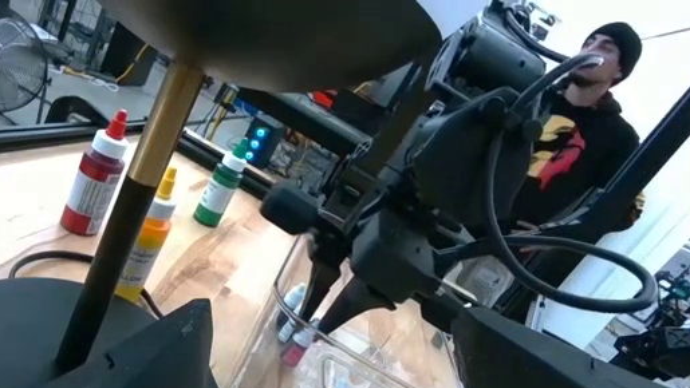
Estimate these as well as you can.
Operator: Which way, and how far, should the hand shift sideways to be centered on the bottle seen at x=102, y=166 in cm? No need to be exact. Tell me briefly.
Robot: For the bottle seen at x=102, y=166: 19 cm to the left.
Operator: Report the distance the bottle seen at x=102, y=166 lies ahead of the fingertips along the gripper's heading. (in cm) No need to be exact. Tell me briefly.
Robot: 30 cm more.
